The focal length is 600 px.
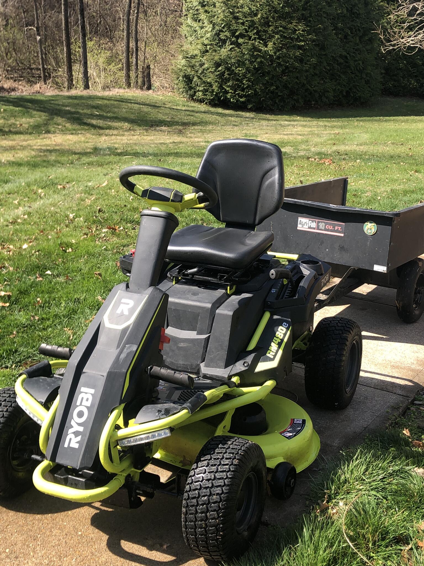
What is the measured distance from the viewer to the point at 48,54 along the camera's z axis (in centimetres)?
3262

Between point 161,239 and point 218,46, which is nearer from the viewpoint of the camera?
point 161,239

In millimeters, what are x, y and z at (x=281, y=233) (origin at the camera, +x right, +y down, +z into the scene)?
(583, -414, 5012)

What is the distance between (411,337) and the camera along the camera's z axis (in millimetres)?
4766

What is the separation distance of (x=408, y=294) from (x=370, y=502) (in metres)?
2.63

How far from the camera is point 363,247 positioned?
15.1ft

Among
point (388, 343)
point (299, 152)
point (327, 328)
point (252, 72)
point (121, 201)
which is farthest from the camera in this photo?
point (252, 72)

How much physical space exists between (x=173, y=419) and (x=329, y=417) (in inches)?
62.2

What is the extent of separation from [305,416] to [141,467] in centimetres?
104

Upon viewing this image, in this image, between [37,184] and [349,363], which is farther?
[37,184]

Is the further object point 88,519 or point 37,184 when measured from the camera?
point 37,184

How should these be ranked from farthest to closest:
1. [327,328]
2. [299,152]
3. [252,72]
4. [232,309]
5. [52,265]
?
1. [252,72]
2. [299,152]
3. [52,265]
4. [327,328]
5. [232,309]

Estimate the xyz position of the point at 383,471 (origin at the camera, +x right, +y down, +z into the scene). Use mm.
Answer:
(808, 886, 2816)

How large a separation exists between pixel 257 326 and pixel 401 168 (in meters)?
8.96

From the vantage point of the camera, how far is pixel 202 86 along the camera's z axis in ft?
67.2

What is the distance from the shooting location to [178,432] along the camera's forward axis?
2.71m

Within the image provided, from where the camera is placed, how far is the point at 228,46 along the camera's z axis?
19.7m

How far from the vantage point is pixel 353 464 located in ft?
9.29

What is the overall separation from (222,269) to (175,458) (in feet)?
3.29

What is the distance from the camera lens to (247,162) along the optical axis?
372 centimetres

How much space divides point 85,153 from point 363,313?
768 cm

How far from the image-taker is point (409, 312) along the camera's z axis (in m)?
4.96

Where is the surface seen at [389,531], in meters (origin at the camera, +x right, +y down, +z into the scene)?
(0.72, 1.01, 2.43)
